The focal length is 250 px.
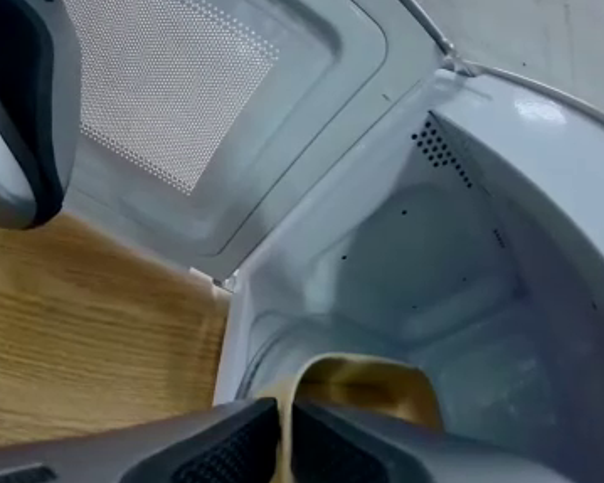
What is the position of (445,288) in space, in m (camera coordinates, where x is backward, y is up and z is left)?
(-0.254, -0.048, -0.156)

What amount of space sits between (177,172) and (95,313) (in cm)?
12.1

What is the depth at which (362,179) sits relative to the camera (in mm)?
153

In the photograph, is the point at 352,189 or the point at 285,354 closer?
the point at 352,189

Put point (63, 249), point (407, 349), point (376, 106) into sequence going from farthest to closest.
point (407, 349) → point (63, 249) → point (376, 106)

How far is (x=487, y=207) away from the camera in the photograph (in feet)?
0.526

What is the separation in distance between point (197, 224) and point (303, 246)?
85 millimetres

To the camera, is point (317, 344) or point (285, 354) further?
point (317, 344)

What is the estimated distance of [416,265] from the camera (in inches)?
9.01

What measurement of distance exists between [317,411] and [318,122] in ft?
0.476

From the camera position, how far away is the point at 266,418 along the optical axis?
0.089 meters

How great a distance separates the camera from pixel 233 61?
0.125 meters

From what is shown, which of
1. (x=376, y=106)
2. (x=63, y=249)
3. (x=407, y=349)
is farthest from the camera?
(x=407, y=349)

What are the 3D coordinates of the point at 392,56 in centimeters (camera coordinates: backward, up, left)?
(-11.3, 9.5, -4.6)

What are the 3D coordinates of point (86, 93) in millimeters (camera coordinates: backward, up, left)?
(-125, 104, 139)

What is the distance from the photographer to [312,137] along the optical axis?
144mm

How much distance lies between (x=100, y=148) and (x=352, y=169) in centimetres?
17.8

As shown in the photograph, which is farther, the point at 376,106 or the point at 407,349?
the point at 407,349

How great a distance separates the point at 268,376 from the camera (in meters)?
0.155

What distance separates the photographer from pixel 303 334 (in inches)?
8.09

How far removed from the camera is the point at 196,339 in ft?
0.634

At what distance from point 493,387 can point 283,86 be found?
0.351 meters

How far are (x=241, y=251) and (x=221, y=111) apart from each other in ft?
0.346
